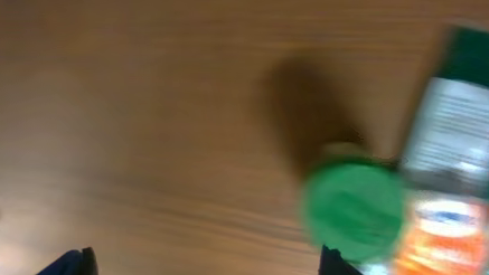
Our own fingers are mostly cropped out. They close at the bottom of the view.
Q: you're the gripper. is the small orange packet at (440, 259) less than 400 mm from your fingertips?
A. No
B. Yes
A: B
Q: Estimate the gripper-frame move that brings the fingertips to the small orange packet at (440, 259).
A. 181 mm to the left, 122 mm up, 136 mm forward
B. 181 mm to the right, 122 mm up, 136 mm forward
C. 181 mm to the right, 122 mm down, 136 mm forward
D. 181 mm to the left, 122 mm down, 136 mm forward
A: C
